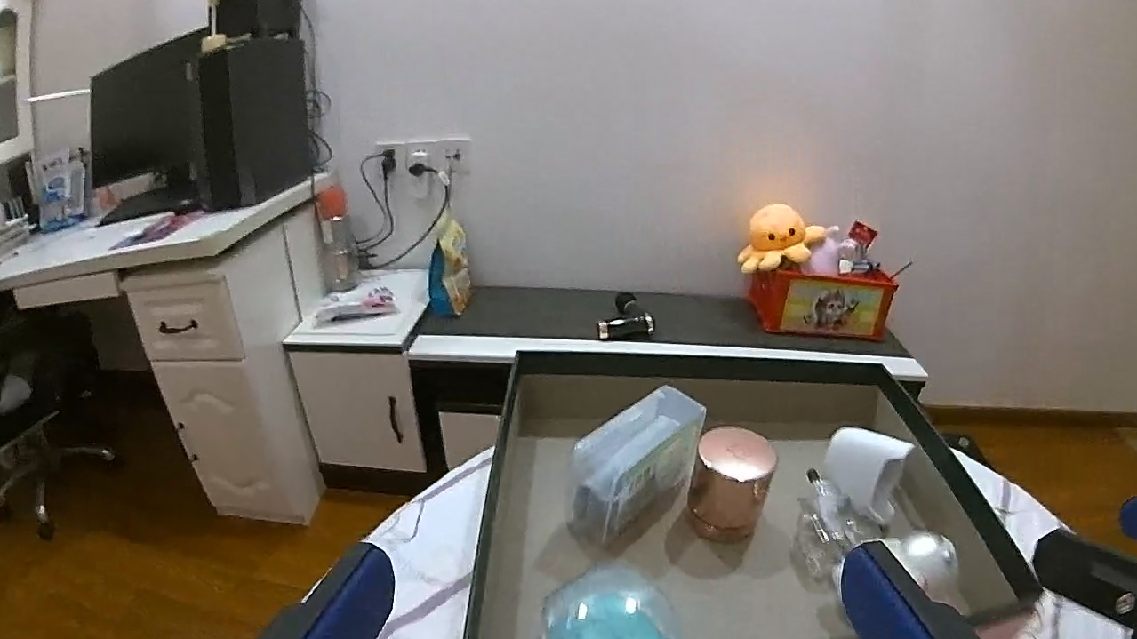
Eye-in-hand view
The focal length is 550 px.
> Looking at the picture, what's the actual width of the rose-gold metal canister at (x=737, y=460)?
4.3cm
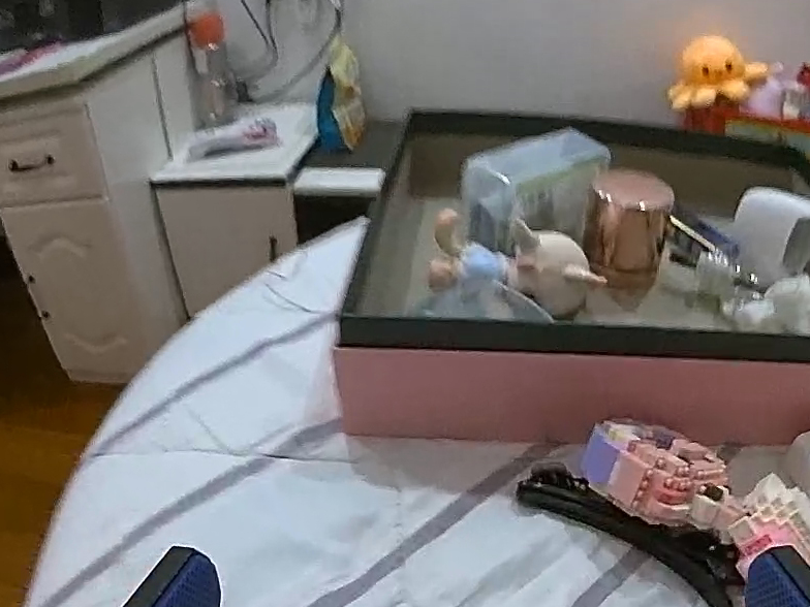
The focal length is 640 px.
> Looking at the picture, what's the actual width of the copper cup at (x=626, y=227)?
4.3cm
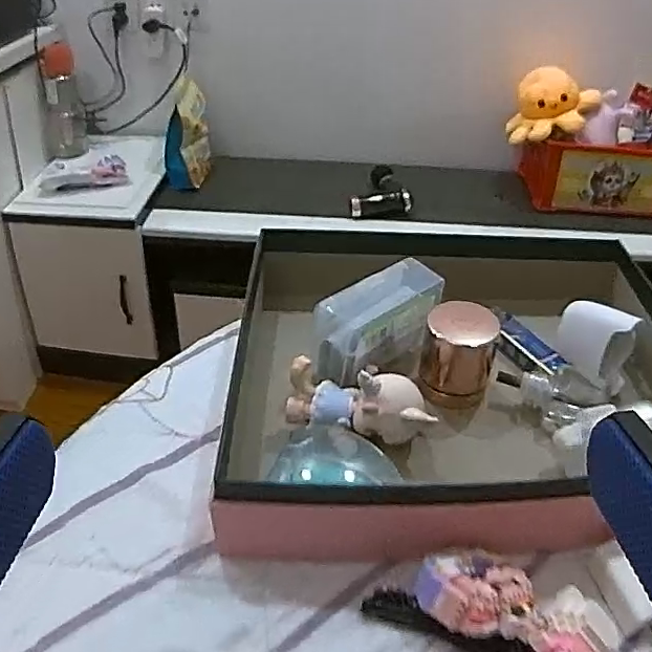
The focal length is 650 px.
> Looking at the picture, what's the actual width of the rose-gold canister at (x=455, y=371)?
4.2cm
